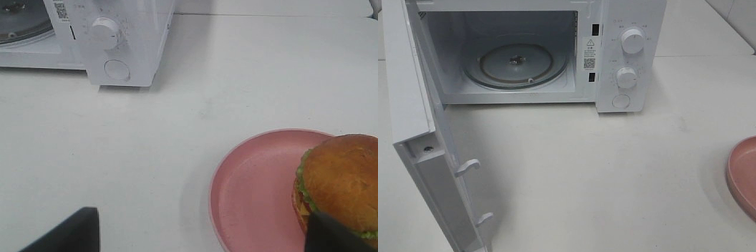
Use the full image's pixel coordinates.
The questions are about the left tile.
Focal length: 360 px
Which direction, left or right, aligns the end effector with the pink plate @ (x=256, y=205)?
Right

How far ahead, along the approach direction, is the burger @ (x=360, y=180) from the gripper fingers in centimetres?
15.8 cm

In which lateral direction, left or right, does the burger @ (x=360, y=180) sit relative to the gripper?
Right

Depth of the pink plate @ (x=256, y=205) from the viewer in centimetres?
38.5 cm

